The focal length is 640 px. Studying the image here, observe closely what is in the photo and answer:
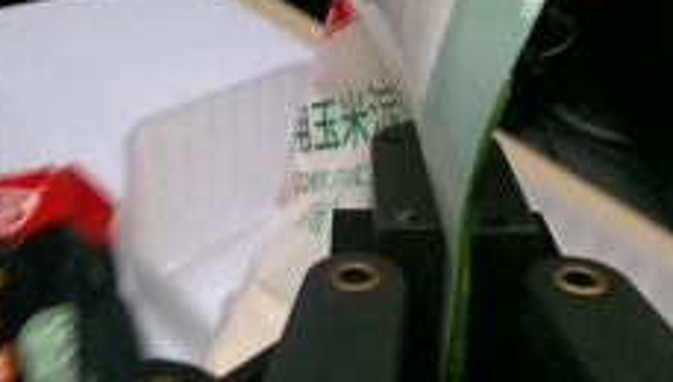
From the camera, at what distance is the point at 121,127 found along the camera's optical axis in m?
0.436

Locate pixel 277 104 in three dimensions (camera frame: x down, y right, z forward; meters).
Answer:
(-0.047, -0.031, 0.346)

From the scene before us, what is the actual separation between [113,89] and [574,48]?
5.015 ft

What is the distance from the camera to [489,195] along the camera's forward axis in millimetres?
83

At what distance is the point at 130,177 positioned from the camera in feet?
0.987

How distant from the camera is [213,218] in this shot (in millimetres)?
358

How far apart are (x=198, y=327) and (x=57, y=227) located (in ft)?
0.315

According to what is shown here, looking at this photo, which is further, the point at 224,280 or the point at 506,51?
the point at 224,280

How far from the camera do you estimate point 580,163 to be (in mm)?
1655

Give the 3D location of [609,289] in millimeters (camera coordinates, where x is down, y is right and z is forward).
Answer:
(10, 29, 67)

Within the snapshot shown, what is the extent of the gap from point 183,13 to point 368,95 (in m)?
0.491

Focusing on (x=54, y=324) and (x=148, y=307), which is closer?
(x=54, y=324)

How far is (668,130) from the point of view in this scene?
1408mm

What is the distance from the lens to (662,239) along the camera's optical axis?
43.1 cm

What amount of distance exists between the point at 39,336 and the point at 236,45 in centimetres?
32.7

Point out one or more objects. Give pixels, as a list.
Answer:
- bag (451, 22)

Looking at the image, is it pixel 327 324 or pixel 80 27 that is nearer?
pixel 327 324

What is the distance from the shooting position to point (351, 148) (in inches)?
5.23
